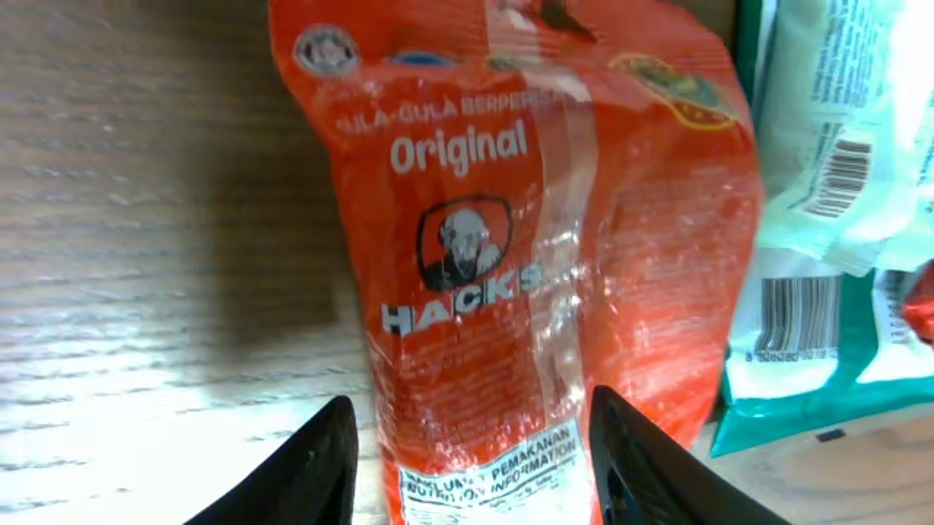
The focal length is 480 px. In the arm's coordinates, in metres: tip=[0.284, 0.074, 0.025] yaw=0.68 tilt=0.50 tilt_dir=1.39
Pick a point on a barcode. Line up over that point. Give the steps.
Barcode: pixel (844, 175)
Going straight down, the gripper lands at: (460, 432)
Gap right in the picture: about 0.121 m
Gap up in the picture: about 0.054 m
Picture right, in the arm's axes = (cos(yaw), sin(yaw)) = (cos(0.68), sin(0.68)) = (0.778, 0.629)
Picture up, in the arm's axes = (-sin(yaw), cos(yaw)) = (-0.629, 0.778)
Move = gap right * picture right + gap up * picture up = 0.121 * (0.778, 0.629) + 0.054 * (-0.629, 0.778) = (0.060, 0.118) m
Goal = tip + move = (0.284, 0.074) + (0.060, 0.118) = (0.344, 0.192) m
Length of the move = sqrt(0.060^2 + 0.118^2) = 0.132 m
Already lined up (within 0.02 m)? 0.132 >= 0.02, so no
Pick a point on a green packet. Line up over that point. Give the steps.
Green packet: pixel (828, 359)
Going straight down, the gripper lands at: (460, 432)
Gap right in the picture: about 0.157 m
Gap up in the picture: about -0.011 m, after correcting for the viewing angle (in raw pixels, the point is above the landing spot)
Picture right, in the arm's axes = (cos(yaw), sin(yaw)) = (cos(0.68), sin(0.68)) = (0.778, 0.629)
Picture up, in the arm's axes = (-sin(yaw), cos(yaw)) = (-0.629, 0.778)
Move = gap right * picture right + gap up * picture up = 0.157 * (0.778, 0.629) + (-0.011) * (-0.629, 0.778) = (0.129, 0.090) m
Goal = tip + move = (0.284, 0.074) + (0.129, 0.090) = (0.413, 0.164) m
Length of the move = sqrt(0.129^2 + 0.090^2) = 0.157 m
Already lined up (within 0.02 m)? 0.157 >= 0.02, so no
